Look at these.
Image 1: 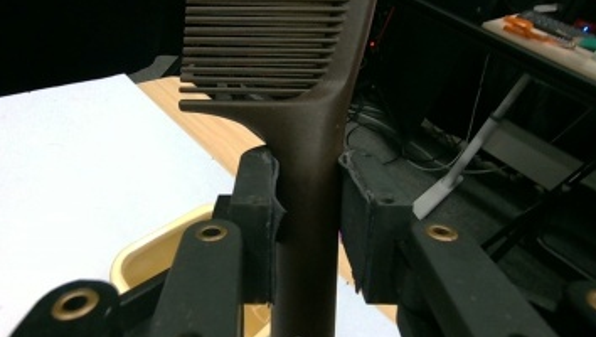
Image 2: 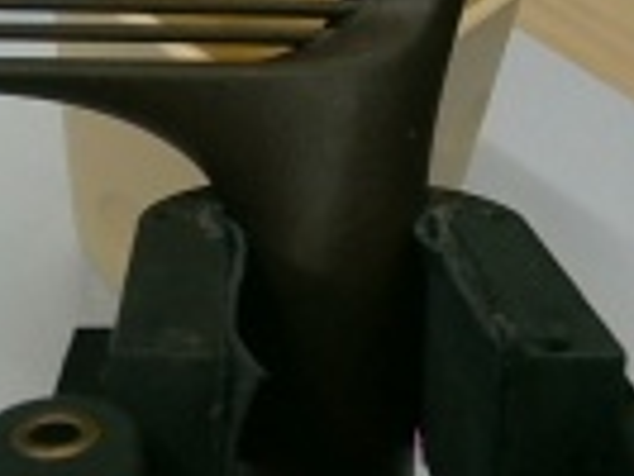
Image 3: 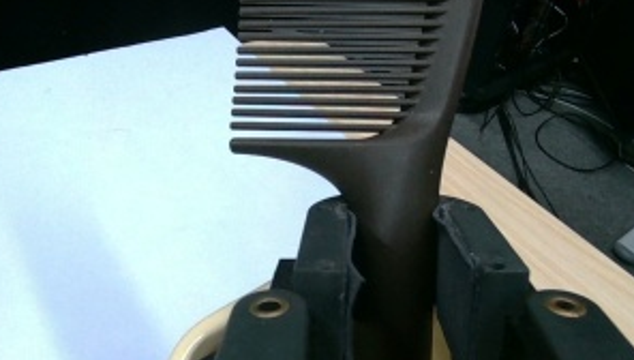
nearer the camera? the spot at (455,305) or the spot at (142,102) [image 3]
The spot at (455,305), it seems.
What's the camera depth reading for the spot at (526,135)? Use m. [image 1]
The spot at (526,135) sits about 1.343 m away.
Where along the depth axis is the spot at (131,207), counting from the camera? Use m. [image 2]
Roughly 0.243 m from the viewpoint.
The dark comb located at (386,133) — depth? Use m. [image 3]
It's about 0.087 m away.
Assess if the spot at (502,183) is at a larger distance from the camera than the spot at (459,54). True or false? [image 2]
True.
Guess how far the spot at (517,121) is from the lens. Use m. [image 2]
I'd estimate 0.351 m.
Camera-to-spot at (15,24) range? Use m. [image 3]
0.633 m, roughly.
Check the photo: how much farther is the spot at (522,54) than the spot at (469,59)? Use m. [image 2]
0.155 m farther.
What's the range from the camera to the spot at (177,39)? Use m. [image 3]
Estimated at 0.414 m.
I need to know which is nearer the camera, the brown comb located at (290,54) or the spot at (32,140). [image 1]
That would be the brown comb located at (290,54).
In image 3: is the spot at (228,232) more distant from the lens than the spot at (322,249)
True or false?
True.
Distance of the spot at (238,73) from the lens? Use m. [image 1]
Estimated at 0.086 m.
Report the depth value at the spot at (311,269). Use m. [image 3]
Close to 0.071 m.
